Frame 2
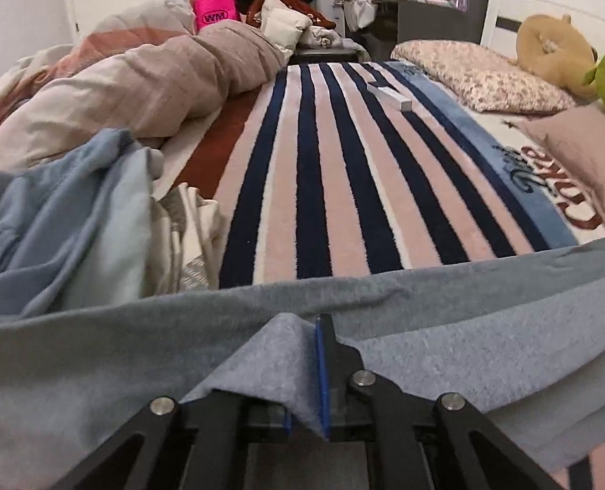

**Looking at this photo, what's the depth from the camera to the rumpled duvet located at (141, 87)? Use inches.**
13.9 inches

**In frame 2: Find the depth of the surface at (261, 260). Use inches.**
10.7 inches

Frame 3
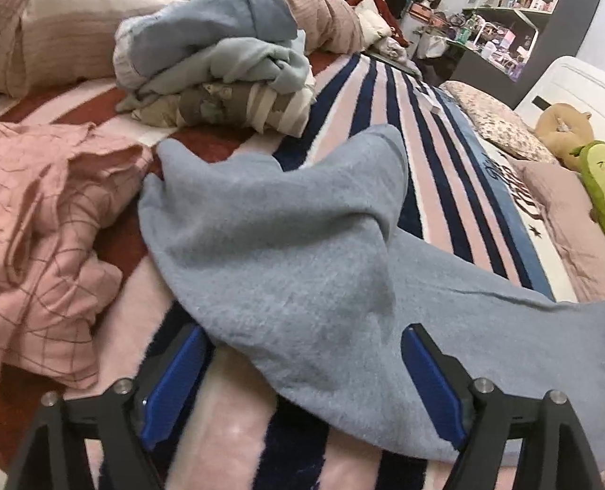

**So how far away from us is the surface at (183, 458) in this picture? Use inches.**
3.9 inches

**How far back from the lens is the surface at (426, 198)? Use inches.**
13.2 inches

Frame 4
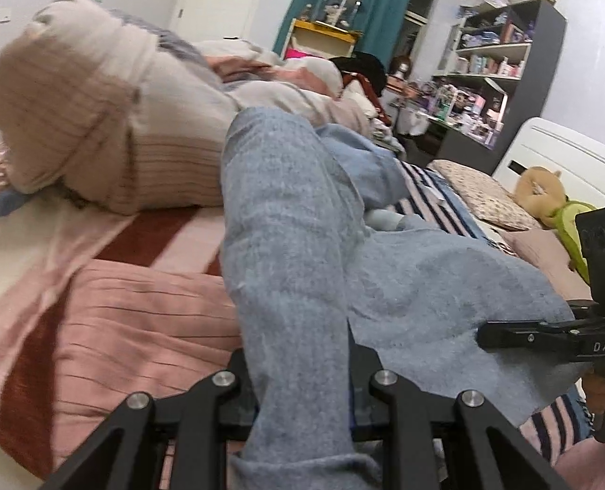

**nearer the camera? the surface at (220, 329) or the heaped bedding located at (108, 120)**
The surface at (220, 329)

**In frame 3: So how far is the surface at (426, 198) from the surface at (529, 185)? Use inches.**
19.6 inches

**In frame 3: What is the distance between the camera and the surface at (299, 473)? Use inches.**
4.4 inches

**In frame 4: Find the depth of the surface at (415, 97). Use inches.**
98.5 inches

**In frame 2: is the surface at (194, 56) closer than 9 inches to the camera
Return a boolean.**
False

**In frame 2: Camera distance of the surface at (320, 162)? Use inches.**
15.5 inches

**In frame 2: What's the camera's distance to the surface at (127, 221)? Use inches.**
7.0 inches

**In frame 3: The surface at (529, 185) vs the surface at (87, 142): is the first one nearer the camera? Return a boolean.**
False

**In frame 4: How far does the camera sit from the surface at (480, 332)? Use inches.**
6.3 inches

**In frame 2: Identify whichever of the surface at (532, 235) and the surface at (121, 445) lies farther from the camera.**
The surface at (532, 235)

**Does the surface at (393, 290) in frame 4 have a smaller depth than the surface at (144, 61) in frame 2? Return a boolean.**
True

